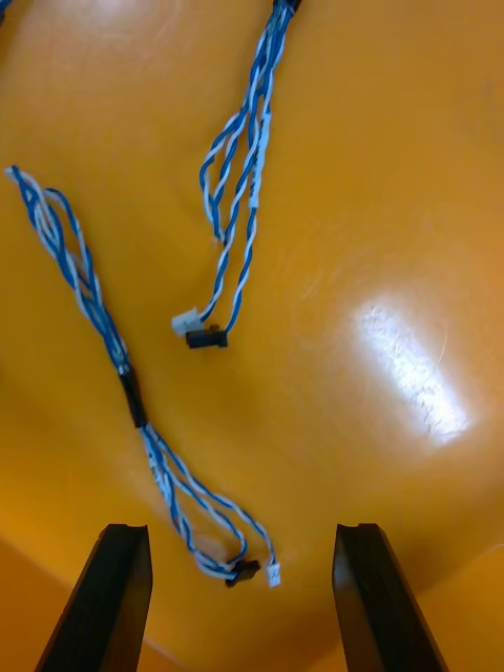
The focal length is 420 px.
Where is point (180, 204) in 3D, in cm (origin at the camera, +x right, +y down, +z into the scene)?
(-1.7, -3.6, 11.3)

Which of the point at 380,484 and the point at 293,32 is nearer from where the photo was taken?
the point at 293,32

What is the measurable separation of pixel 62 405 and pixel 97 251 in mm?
50

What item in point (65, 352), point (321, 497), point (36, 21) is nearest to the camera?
point (36, 21)

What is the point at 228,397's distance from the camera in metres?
0.13

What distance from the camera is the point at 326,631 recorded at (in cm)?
17.2

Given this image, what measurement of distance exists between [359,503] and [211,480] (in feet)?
0.18

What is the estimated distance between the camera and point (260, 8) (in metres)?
0.10

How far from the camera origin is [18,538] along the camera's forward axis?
0.14m

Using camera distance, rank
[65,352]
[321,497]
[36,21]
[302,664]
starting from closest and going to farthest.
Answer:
[36,21]
[65,352]
[321,497]
[302,664]

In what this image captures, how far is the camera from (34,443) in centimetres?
13.1

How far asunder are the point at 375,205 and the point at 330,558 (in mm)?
130

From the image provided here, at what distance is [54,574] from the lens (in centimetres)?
14.9

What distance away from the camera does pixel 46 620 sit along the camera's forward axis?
0.462 feet

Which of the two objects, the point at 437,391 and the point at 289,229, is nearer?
the point at 289,229

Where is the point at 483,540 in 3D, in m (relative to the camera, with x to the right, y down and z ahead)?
(0.096, 0.081, 0.163)

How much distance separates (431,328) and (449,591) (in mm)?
112

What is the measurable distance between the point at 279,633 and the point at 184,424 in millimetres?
107

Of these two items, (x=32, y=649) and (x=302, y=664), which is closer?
(x=32, y=649)

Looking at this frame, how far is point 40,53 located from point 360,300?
106 mm

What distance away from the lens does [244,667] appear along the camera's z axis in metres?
0.17

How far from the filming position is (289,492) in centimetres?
14.7

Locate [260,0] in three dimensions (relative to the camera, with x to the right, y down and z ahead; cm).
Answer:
(0.4, -8.2, 10.0)
